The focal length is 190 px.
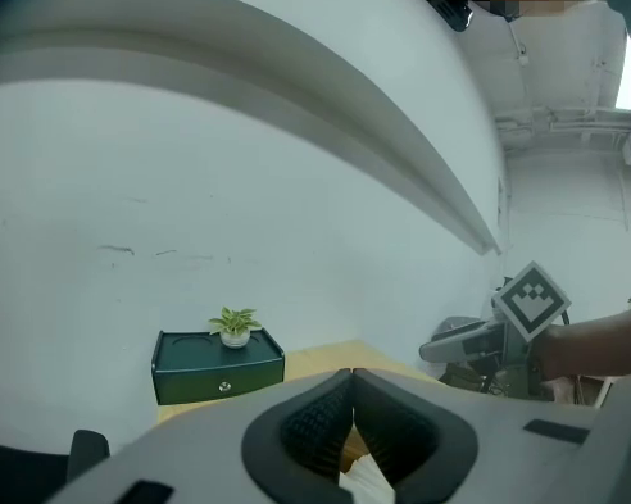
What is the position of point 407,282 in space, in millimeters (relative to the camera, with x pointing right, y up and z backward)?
(428, -139, -832)

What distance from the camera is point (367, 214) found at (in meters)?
0.662

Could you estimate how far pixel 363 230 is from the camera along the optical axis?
25.78 inches

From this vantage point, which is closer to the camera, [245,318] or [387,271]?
[245,318]

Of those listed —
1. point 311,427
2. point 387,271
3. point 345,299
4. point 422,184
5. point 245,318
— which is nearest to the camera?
point 311,427

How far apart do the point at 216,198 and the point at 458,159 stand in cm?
102.9

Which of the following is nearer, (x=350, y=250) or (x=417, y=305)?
(x=350, y=250)

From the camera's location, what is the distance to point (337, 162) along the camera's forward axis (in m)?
0.580

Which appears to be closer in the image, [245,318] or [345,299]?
[245,318]

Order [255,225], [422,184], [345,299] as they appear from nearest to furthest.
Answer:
1. [255,225]
2. [345,299]
3. [422,184]

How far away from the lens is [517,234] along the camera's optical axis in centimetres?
200.7

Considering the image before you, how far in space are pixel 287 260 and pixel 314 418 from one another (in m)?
0.451

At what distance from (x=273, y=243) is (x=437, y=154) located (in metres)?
0.695

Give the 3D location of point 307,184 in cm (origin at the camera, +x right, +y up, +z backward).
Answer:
(-2.5, 18.7, -53.0)

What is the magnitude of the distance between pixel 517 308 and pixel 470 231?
1.731 m

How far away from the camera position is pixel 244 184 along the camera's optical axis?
1.447ft

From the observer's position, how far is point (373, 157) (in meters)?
0.667

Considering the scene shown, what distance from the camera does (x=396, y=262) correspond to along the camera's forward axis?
774mm

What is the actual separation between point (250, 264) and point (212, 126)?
330 mm

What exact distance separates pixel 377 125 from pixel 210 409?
76.6cm

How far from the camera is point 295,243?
20.41 inches

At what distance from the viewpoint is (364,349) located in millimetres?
583

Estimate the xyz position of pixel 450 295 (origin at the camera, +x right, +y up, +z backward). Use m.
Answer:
(1.009, -0.308, -1.208)
